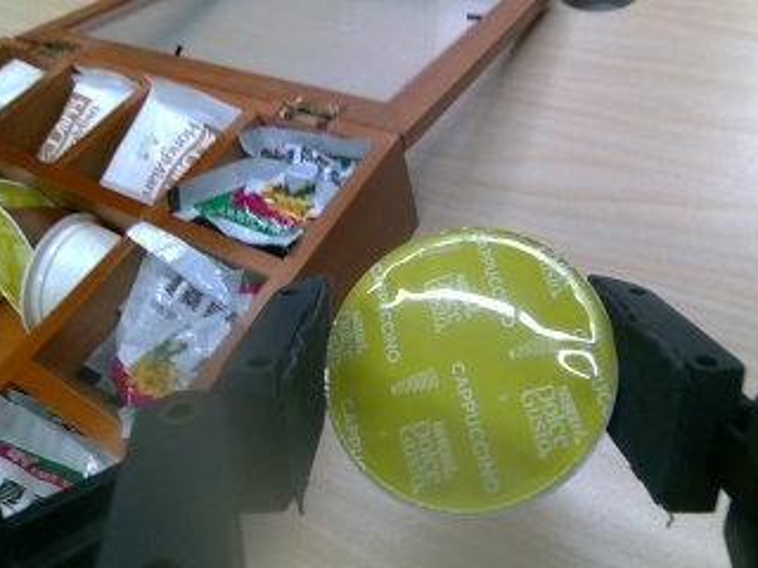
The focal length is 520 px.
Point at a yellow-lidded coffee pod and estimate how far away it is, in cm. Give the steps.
Location: (472, 360)
Edges: (331, 359), (614, 383)
Span in pixels = sqrt((614 - 331)^2 + (383 - 359)^2) = 284 px
Real span ≈ 4.8 cm
Depth = focal length * real span / span in pixels = 520 * 4.8 / 284 = 8.8 cm
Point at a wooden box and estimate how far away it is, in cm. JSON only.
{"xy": [219, 46], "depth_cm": 33.4}
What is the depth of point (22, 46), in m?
0.278
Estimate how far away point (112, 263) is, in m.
0.175
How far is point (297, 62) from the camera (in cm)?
31.0
